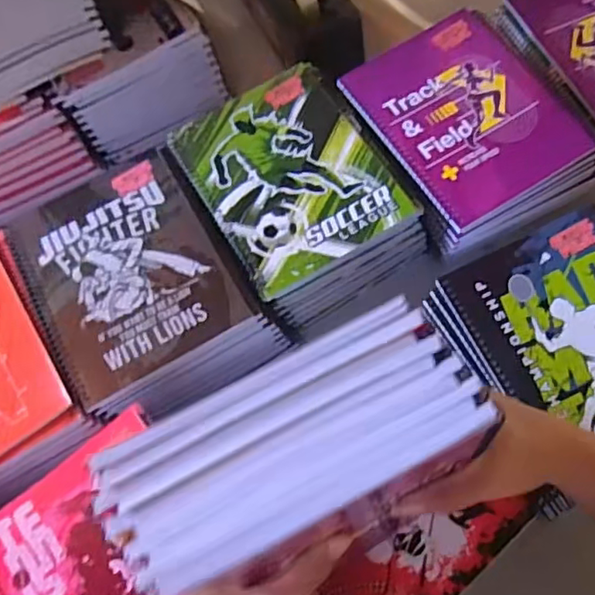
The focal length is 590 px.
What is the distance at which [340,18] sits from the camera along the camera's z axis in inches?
24.27

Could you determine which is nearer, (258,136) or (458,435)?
(458,435)

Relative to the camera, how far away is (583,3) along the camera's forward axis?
601 millimetres

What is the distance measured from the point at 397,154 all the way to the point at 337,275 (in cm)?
12.0

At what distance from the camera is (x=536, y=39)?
59.2cm

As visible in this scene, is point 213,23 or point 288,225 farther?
point 213,23

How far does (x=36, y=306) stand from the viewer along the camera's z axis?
1.700 feet

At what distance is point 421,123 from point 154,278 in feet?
0.892

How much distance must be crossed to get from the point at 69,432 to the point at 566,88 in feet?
1.815

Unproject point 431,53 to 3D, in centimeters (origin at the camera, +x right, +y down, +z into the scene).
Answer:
(13.1, -22.9, 55.6)

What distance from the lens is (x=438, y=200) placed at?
0.499m

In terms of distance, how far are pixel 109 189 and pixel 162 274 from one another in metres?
0.102

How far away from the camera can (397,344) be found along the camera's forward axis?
24.9 cm

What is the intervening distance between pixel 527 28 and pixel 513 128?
162 mm

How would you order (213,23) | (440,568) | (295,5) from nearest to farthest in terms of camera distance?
(440,568), (295,5), (213,23)

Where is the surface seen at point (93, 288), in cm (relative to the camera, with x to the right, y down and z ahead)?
(-16.5, -0.6, 51.9)

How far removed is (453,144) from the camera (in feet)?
1.697

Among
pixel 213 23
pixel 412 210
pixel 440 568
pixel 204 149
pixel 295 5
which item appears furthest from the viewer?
pixel 213 23

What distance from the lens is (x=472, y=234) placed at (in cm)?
50.4

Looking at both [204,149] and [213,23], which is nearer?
[204,149]

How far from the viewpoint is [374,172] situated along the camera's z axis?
1.705 feet

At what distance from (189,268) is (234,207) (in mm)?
67

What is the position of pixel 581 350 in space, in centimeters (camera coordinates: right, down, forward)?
(21.9, 4.0, 42.3)
